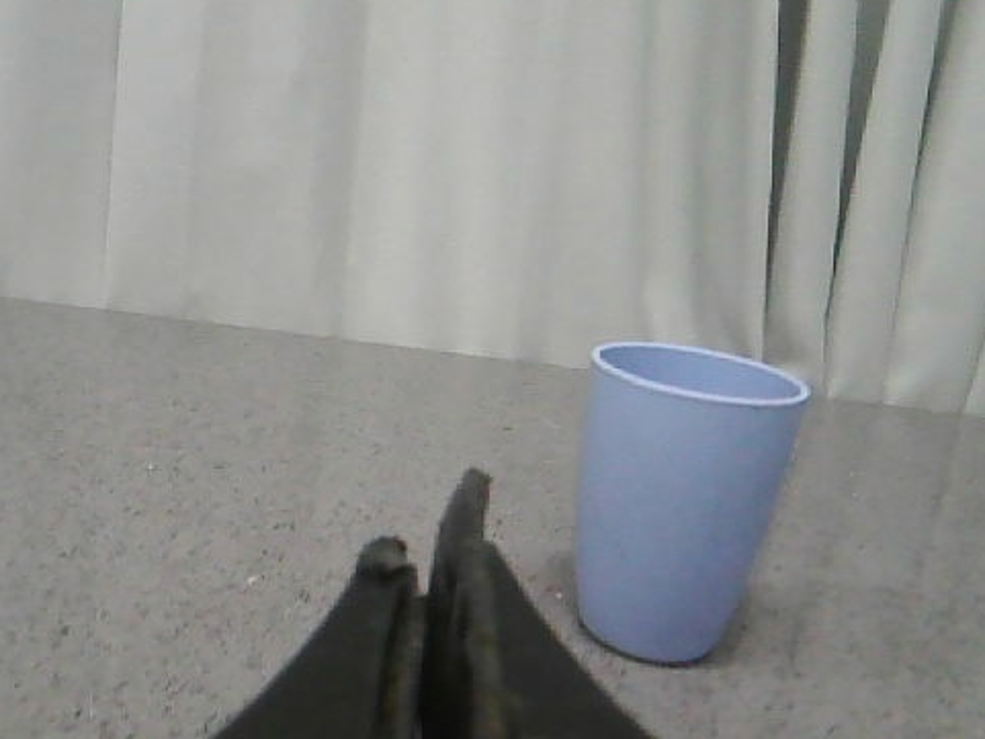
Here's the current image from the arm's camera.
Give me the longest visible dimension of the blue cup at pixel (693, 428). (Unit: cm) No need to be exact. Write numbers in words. twelve centimetres
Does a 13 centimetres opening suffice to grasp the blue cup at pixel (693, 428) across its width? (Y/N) Y
